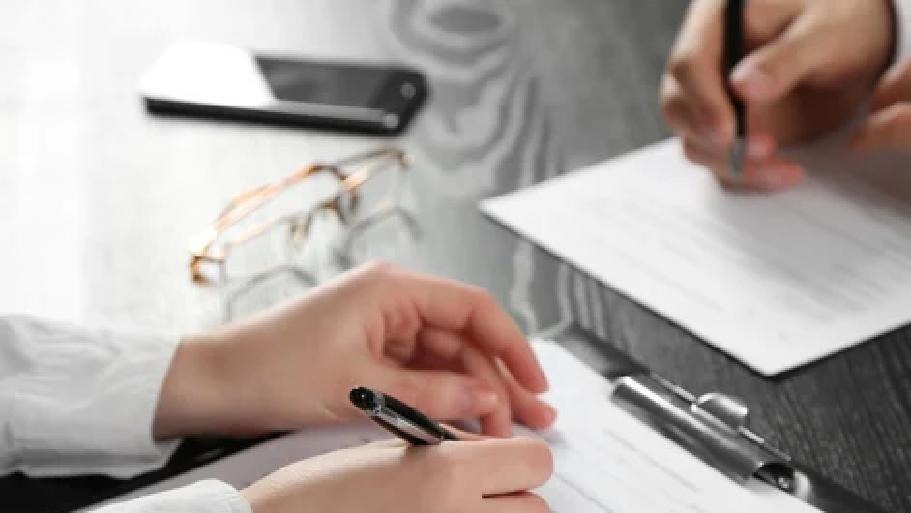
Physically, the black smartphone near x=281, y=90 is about 15.8 centimetres in length.
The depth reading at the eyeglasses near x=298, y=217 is 112.4 centimetres.
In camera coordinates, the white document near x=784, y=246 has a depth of 110.5 centimetres.
